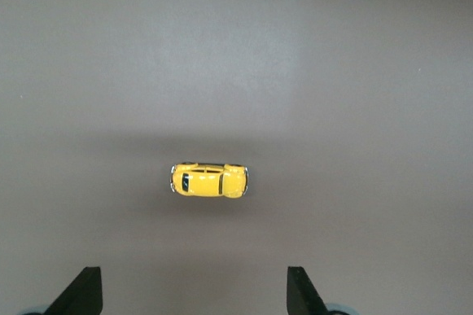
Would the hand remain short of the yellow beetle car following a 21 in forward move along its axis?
no
